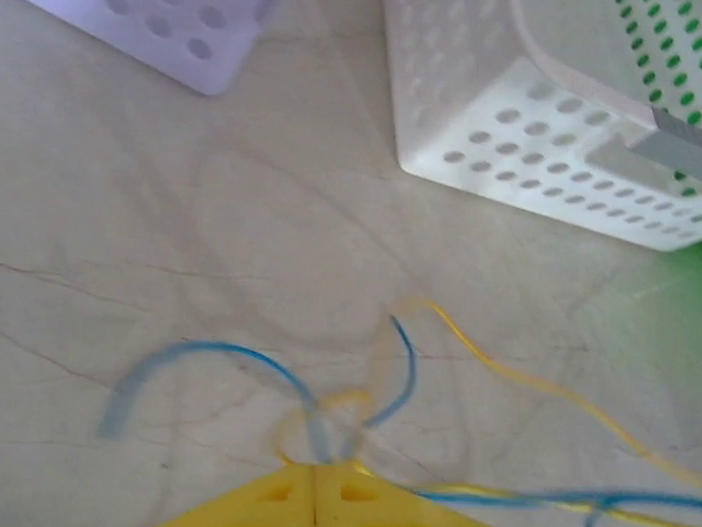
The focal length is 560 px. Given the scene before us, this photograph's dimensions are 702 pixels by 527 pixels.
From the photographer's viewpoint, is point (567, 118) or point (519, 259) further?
point (519, 259)

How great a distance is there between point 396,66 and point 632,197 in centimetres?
12.6

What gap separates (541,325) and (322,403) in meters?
0.12

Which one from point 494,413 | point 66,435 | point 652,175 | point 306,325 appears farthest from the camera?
point 652,175

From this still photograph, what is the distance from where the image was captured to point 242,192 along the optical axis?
207mm

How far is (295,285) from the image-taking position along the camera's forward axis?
20.2 cm

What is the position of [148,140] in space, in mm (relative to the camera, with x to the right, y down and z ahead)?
(-72, -44, 195)

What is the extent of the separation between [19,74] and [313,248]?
0.12 m

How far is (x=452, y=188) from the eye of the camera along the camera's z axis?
26.8 cm

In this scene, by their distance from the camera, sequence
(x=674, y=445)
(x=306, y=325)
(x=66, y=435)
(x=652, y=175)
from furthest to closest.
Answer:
(x=674, y=445) → (x=652, y=175) → (x=306, y=325) → (x=66, y=435)

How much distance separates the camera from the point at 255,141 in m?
0.22

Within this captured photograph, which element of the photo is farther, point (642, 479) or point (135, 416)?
point (642, 479)

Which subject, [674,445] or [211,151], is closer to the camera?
[211,151]

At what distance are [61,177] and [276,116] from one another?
91 mm

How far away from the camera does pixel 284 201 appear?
21.5 centimetres

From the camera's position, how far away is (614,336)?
28.6 centimetres

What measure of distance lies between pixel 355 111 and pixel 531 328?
0.414ft

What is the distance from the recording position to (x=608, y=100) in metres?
0.20

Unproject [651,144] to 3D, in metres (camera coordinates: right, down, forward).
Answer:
(0.112, -0.044, 0.218)

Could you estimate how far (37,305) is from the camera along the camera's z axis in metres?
0.15

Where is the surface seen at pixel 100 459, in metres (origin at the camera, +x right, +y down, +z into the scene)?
(-0.069, 0.054, 0.146)

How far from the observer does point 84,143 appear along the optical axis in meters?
0.18

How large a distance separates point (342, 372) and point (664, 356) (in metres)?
0.20
